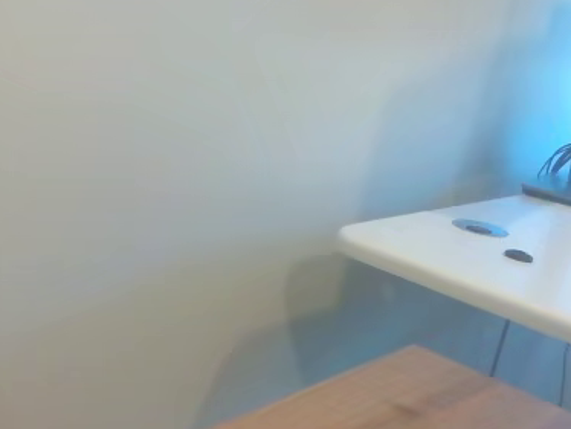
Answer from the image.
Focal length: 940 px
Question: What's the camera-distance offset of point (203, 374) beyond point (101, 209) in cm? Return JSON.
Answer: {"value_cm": 17.7}

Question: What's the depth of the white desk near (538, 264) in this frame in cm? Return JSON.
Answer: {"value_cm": 96.3}

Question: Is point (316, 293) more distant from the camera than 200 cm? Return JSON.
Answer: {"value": false}

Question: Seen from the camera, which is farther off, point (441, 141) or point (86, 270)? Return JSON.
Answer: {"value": "point (441, 141)"}

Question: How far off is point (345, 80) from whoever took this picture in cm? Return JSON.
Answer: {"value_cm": 99.6}

